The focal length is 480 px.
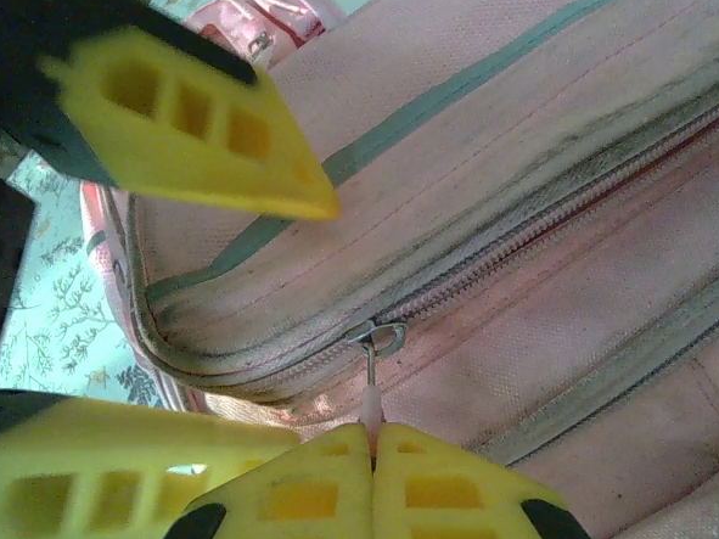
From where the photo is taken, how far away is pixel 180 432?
0.321 ft

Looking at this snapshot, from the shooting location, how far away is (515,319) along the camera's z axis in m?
0.115

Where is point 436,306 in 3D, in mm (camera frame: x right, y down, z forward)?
(18, 8, 110)

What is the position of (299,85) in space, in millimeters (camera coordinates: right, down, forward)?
(-23, -70, 179)

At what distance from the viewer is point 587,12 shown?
0.136m

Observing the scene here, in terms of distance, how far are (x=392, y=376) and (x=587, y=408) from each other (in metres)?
0.045

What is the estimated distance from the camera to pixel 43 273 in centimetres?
41.2

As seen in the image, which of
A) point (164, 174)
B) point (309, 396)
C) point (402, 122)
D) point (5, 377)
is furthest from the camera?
point (5, 377)

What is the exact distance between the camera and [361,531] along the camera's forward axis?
5.8cm

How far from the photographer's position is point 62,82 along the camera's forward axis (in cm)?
8.3

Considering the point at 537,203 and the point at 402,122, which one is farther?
the point at 402,122

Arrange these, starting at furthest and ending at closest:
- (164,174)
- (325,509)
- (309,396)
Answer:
(309,396) > (164,174) > (325,509)

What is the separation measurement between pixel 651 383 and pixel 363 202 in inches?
3.29

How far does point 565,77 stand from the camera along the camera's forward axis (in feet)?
0.420

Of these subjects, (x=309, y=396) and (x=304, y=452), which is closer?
(x=304, y=452)

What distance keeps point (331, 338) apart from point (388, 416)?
2.8 cm

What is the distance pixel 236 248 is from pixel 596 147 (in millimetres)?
98

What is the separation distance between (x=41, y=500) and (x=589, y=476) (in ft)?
0.358

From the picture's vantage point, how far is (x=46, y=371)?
354 mm

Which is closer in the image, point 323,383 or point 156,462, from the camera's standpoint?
point 156,462

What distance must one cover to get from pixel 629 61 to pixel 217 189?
110 mm

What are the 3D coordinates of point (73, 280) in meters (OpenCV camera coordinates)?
(-0.234, 0.009, 0.389)

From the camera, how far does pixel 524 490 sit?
65 mm
